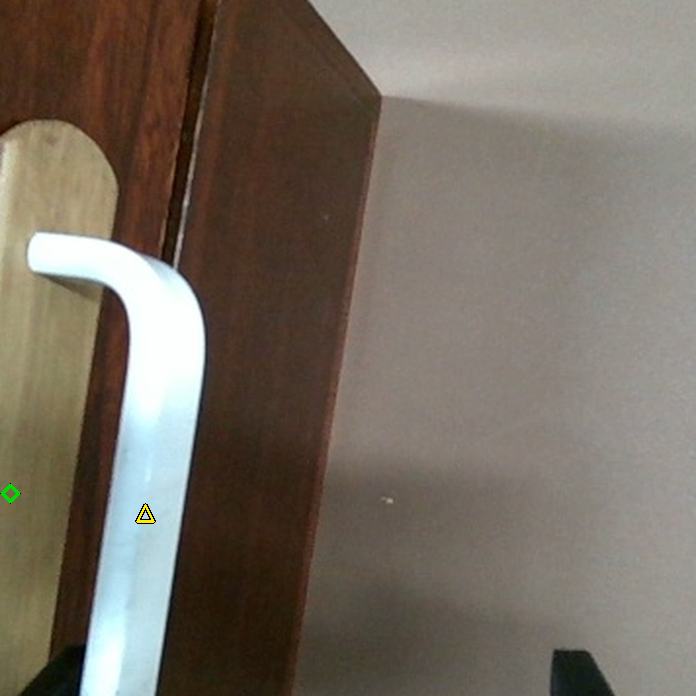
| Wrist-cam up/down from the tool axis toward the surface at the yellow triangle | Up |
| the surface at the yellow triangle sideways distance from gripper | Left: 2.6 centimeters |
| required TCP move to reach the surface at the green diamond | Left: 5.6 centimeters, up: 4.8 centimeters, back: 2.3 centimeters |
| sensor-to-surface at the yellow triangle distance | 12.1 centimeters |
